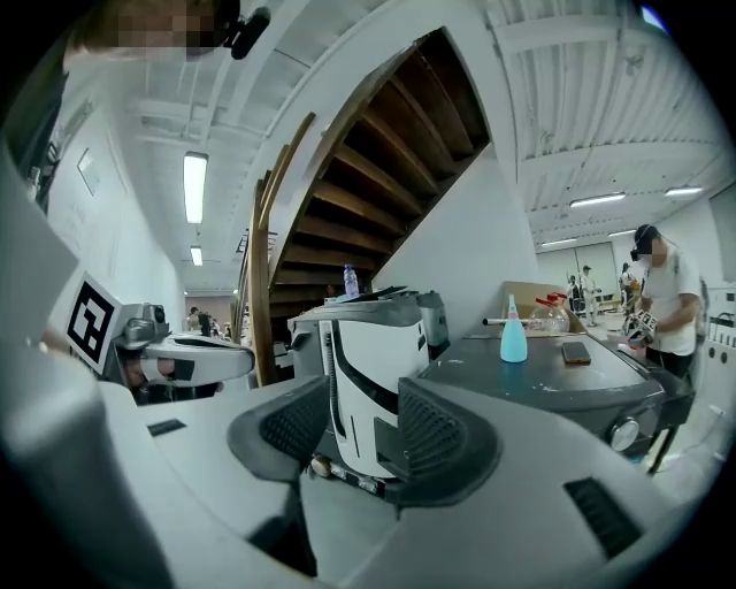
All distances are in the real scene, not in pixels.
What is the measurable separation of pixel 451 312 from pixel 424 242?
0.783 m

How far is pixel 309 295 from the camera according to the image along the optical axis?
186.5cm

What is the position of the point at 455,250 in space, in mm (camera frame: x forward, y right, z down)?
(1573, 871, -400)

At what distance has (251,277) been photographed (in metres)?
1.298

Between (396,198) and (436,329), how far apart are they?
1.141 meters

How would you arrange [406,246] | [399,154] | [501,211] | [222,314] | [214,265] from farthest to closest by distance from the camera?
[222,314]
[214,265]
[406,246]
[501,211]
[399,154]

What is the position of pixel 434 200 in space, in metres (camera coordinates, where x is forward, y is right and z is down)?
(1.631, 0.699, -0.946)

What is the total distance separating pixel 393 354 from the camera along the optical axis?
25.14 inches

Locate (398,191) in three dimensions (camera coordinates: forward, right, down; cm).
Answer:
(134.0, 26.2, -84.4)

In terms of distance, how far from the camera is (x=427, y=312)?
1268mm

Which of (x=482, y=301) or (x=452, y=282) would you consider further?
(x=452, y=282)

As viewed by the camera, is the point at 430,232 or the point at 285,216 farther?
the point at 430,232

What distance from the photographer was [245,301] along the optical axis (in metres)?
1.903

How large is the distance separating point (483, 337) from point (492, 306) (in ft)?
2.993

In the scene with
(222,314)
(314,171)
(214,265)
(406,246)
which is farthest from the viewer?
(222,314)

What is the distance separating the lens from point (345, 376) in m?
0.670

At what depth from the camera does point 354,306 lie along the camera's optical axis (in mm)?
747

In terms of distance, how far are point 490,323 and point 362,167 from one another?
1236 millimetres

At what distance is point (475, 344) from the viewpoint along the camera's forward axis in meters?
0.635

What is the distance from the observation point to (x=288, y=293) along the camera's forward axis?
5.547ft

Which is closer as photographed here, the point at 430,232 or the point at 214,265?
the point at 430,232

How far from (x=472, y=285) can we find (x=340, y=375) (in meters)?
1.436

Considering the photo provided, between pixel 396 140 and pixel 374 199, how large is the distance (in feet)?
1.653
